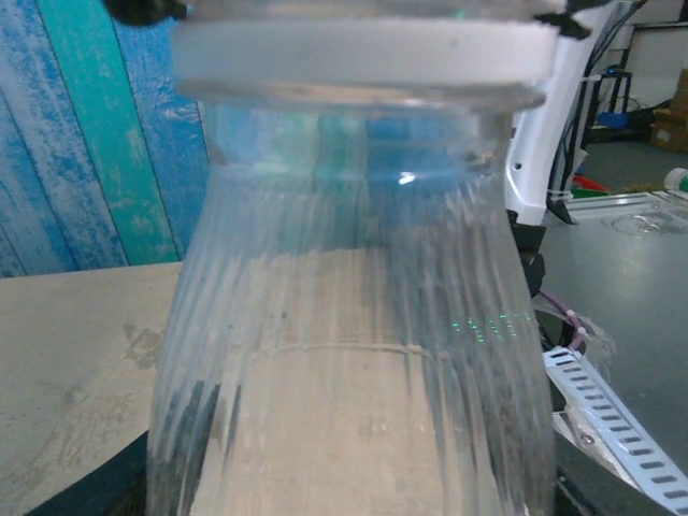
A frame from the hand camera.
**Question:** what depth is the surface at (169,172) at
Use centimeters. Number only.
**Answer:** 61.0

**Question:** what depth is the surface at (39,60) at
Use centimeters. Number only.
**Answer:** 52.7

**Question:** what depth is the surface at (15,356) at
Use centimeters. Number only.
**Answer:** 44.6

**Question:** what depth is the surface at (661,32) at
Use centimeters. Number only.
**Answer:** 317.2

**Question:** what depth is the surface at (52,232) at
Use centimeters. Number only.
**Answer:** 63.7

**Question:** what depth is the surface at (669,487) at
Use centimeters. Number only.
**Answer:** 29.6

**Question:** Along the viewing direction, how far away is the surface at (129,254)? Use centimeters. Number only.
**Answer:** 66.7

